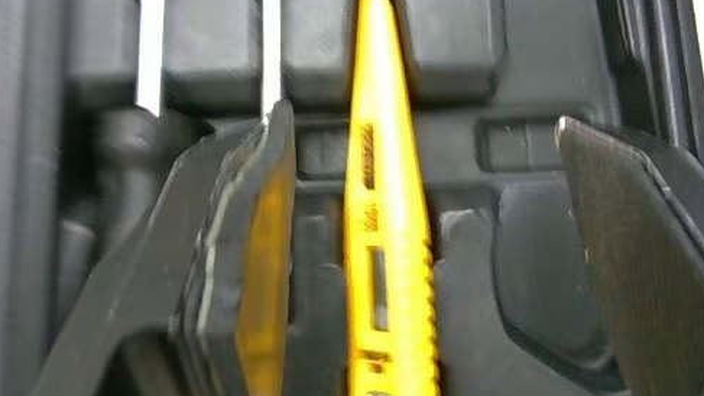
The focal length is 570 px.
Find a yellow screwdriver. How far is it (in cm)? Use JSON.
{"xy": [383, 213], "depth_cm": 11.1}
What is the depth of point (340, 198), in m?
0.118
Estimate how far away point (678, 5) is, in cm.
12.1
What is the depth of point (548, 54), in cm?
12.9
